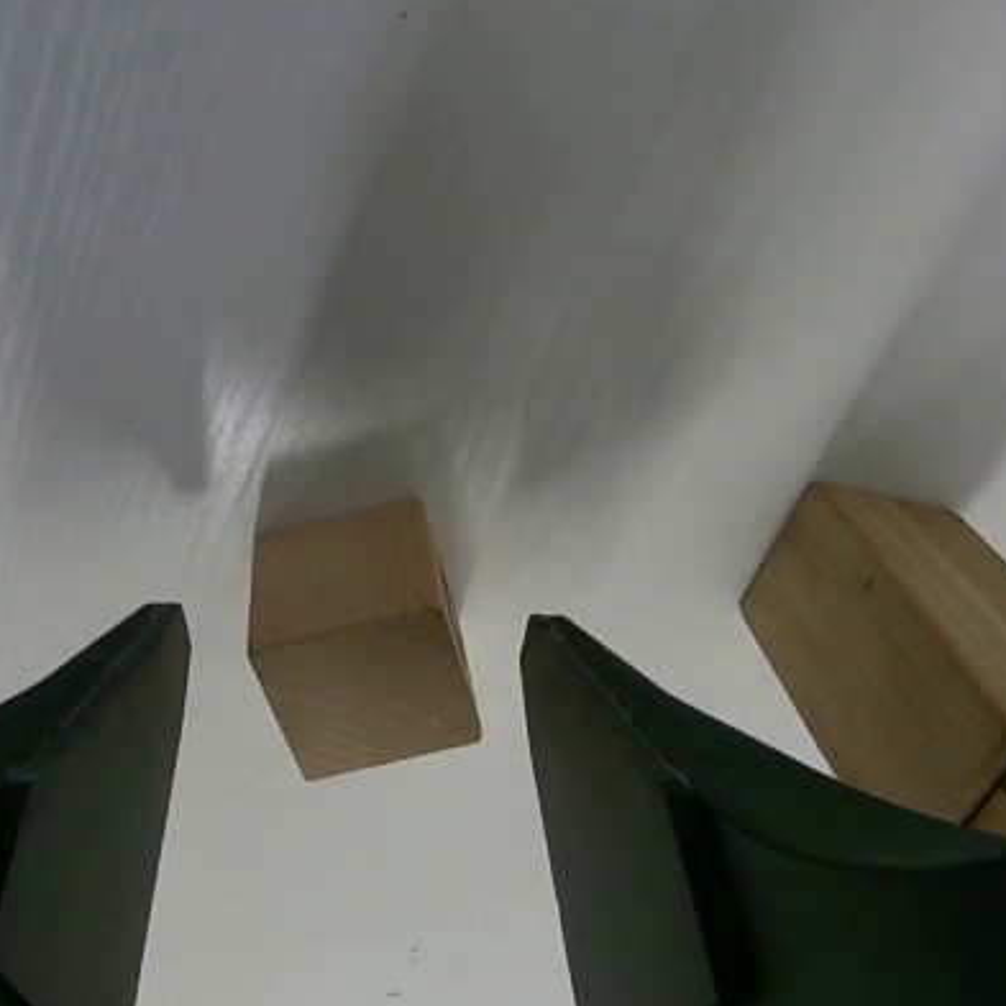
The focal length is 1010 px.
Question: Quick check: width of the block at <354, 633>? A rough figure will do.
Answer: roughly 3 centimetres

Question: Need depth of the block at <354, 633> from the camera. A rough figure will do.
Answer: roughly 15 centimetres

